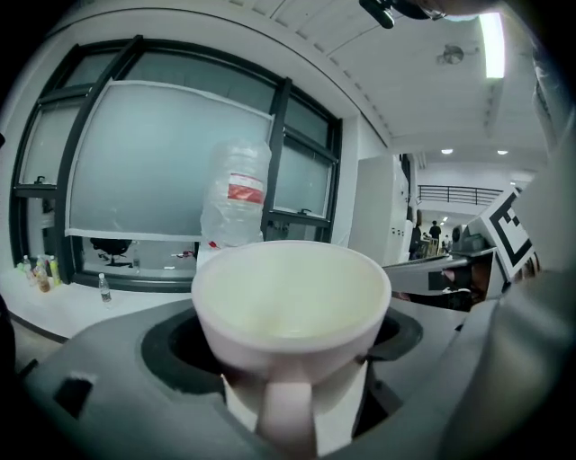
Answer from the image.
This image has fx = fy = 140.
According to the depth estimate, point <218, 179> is 0.46 m from the camera.
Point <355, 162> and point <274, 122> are 1.00 m apart.
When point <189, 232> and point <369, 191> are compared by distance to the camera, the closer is point <189, 232>.
